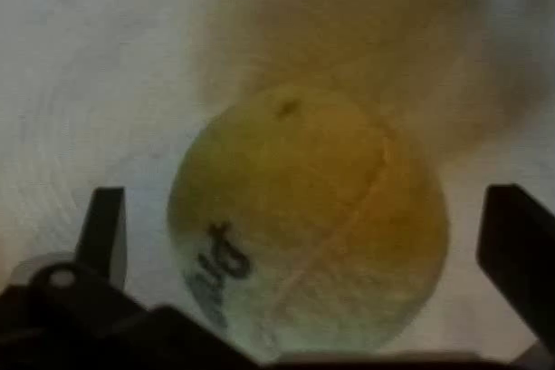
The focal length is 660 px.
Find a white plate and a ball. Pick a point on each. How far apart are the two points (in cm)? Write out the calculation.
White plate: at (46, 24), depth ≈ 16.8 cm
Ball: at (308, 211), depth ≈ 13.3 cm
Offset in the image plane ≈ 7.3 cm
Depth offset = 16.8 - 13.3 = 3.5 cm
Total distance = √(offset in the image plane² + depth offset²) = √(7.3² + 3.5²) = 8.1 cm
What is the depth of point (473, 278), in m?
0.206
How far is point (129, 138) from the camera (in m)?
0.189
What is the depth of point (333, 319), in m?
0.137
